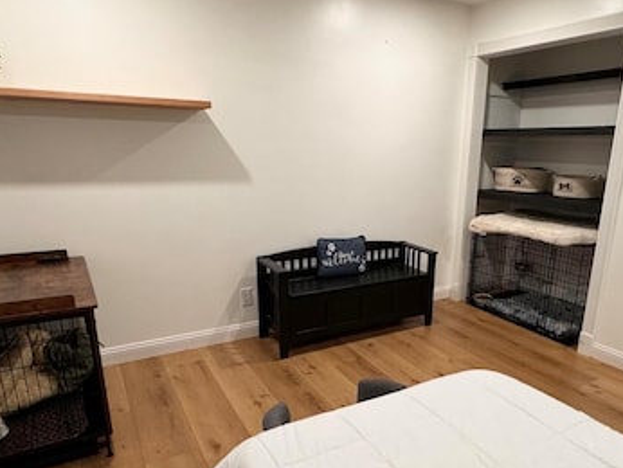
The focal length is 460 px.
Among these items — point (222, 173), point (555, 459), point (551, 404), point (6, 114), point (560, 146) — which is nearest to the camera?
point (555, 459)

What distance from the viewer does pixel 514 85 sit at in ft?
13.6

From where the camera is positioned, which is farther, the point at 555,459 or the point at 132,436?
the point at 132,436

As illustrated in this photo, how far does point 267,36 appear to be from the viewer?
3.27 m

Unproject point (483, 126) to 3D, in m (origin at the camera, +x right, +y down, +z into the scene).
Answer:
(1.57, -0.94, 4.03)

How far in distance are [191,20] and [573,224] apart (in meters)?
3.12

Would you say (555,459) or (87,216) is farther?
(87,216)

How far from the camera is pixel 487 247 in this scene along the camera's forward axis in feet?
14.4

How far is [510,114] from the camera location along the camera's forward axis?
13.8ft

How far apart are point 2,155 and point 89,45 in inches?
30.1

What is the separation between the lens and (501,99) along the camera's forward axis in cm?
412

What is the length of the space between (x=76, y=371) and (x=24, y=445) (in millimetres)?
364

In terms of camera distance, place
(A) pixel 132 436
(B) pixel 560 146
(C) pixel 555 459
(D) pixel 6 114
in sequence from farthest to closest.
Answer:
1. (B) pixel 560 146
2. (D) pixel 6 114
3. (A) pixel 132 436
4. (C) pixel 555 459

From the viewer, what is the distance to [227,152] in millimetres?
3255

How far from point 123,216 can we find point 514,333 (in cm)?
297

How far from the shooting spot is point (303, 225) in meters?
3.57

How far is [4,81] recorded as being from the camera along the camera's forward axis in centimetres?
273

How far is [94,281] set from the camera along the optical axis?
300 centimetres

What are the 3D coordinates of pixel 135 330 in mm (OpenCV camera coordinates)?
(-1137, 669, 3169)

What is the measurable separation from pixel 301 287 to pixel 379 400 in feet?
6.15

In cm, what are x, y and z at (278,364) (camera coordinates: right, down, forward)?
(-20, 90, 304)

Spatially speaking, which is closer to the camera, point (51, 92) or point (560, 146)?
point (51, 92)

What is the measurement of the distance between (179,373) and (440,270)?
256 centimetres
